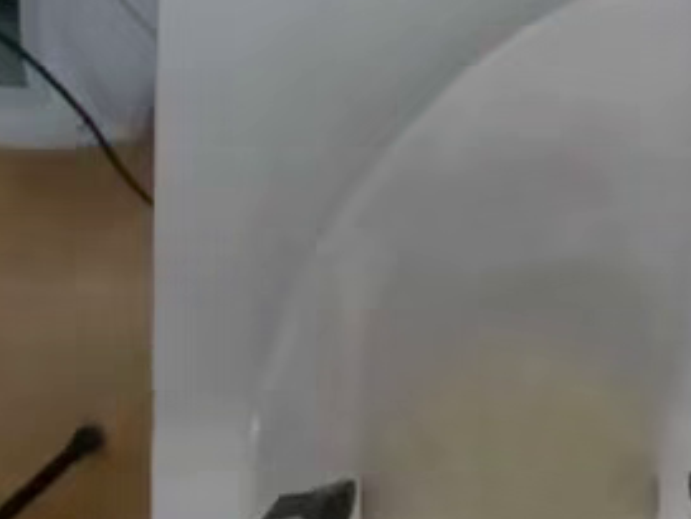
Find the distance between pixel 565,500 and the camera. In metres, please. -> 0.223
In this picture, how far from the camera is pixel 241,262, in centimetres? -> 24.6
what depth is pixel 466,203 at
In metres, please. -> 0.214
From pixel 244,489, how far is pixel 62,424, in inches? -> 35.0
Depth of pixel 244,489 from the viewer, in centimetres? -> 25.0
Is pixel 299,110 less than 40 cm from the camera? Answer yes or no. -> yes
